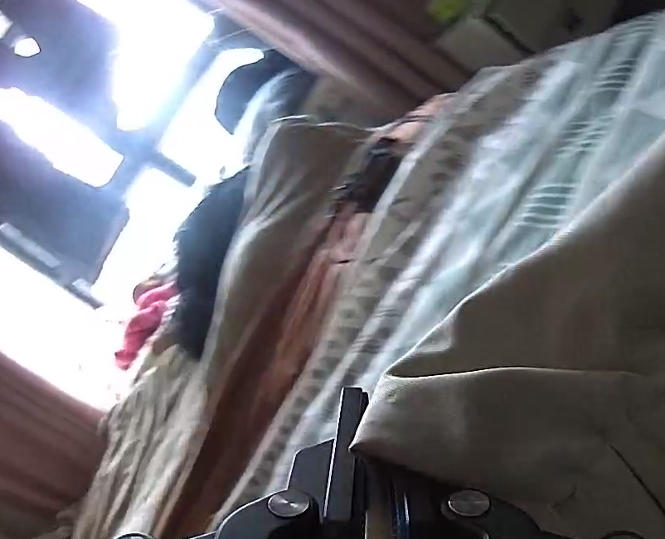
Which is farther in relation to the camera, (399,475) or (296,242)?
(296,242)

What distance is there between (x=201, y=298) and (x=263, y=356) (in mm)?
308

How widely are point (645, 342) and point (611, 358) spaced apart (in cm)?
1.2

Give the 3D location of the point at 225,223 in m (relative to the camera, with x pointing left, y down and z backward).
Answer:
(0.254, -0.109, -1.199)

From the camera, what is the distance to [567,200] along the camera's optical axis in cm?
41.2

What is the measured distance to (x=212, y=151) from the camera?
2.344 meters

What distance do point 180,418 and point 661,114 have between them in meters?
1.096

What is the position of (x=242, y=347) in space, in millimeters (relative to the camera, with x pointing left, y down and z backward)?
(156, 133, -875)

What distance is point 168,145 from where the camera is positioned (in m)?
2.297

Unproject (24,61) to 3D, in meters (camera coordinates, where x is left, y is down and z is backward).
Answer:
(1.161, -0.768, -1.557)

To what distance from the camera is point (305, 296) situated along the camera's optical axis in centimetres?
86.0

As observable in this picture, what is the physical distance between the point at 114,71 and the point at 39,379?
108.7 centimetres

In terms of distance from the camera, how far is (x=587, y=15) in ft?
3.652

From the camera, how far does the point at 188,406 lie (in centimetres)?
111.1

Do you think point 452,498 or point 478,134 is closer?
point 452,498

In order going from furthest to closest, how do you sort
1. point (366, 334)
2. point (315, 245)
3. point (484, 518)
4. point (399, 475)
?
point (315, 245) > point (366, 334) > point (399, 475) > point (484, 518)

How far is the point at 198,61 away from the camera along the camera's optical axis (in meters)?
2.271

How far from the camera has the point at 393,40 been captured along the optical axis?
1.333 metres

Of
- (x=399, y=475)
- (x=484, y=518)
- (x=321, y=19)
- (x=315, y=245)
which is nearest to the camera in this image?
(x=484, y=518)

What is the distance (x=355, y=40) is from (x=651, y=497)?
55.69 inches

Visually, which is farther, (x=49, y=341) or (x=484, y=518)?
(x=49, y=341)

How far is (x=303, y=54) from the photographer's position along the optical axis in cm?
142.0

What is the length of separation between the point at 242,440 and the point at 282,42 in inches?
45.08
